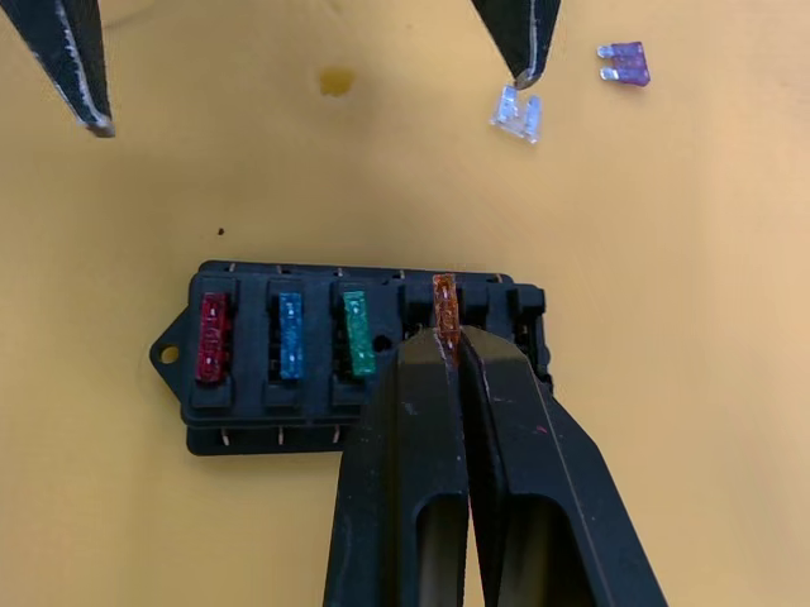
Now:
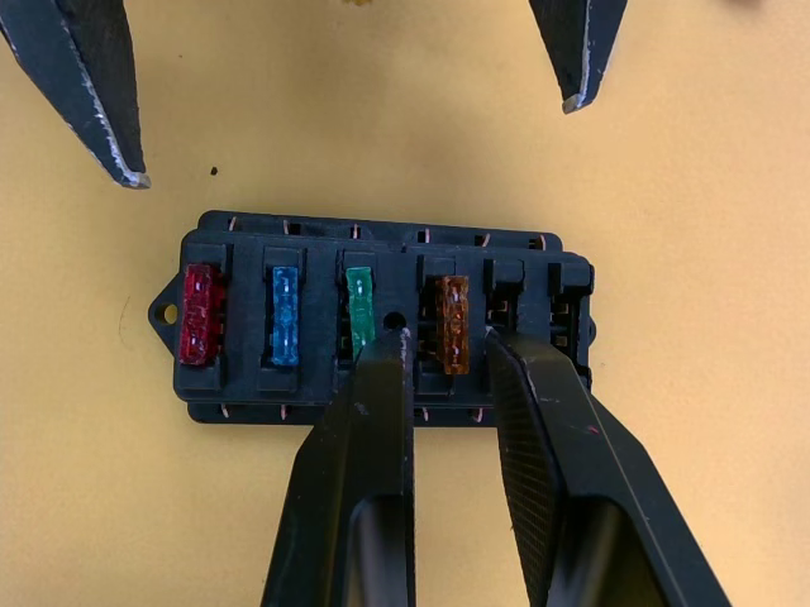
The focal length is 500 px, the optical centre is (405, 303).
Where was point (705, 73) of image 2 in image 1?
[613, 142]
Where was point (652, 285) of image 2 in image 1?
[595, 311]
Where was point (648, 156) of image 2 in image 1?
[578, 206]
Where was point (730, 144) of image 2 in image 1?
[641, 196]
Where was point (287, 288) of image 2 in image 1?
[292, 312]
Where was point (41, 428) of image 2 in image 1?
[37, 473]
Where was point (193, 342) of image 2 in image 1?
[208, 361]
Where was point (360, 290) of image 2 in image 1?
[355, 310]
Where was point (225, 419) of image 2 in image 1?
[223, 449]
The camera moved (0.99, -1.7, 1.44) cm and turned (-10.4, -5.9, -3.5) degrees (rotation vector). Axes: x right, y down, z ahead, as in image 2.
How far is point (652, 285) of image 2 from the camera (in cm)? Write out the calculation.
Same point in image 1: (595, 311)
Lens distortion: small
With the camera's turn undone = (595, 311) rotated by (10.4, 5.9, 3.5) degrees = (661, 232)
Shift in y = 232 − 285 = -53 px
Pixels from centre = 232 − 303 = -71 px
Depth = (focal length × move down − pixels from centre × move ahead) / shift = (500 × (-1.7) − (-71) × 1.44) / (-53) = (-850 − (-102.24)) / (-53) = -747.76 / (-53) = 14.1 cm
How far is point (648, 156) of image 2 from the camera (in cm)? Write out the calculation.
Same point in image 1: (578, 206)
Lens distortion: small
With the camera's turn undone = (578, 206) rotated by (10.4, 5.9, 3.5) degrees = (659, 114)
Shift in y = 114 − 156 = -42 px
Pixels from centre = 114 − 303 = -189 px
Depth = (focal length × move down − pixels from centre × move ahead) / shift = (500 × (-1.7) − (-189) × 1.44) / (-42) = (-850 − (-272.16)) / (-42) = -577.84 / (-42) = 13.8 cm
